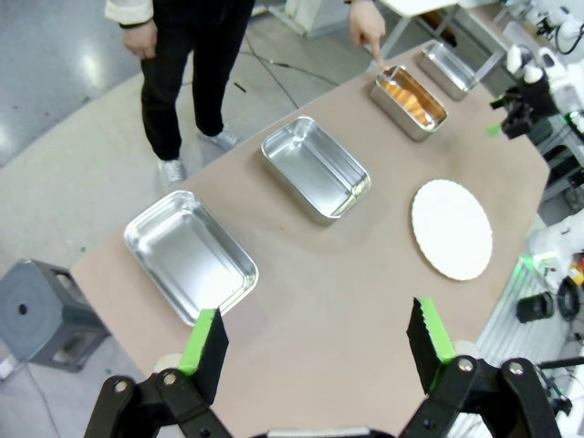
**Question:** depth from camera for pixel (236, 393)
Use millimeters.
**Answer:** Pixel (236, 393) has a depth from the camera of 450 millimeters.

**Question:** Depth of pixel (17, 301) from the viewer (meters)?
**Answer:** The distance from the camera to pixel (17, 301) is 0.75 meters.

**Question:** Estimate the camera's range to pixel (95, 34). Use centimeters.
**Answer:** Looking through the camera, pixel (95, 34) is about 165 centimeters away.

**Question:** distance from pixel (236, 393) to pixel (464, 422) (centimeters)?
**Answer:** In the real scene, pixel (236, 393) and pixel (464, 422) are separated by 63 centimeters, point to point.

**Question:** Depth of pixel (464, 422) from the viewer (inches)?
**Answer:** Pixel (464, 422) is at a depth of 26 inches.

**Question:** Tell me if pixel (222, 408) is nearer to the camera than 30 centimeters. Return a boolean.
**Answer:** False

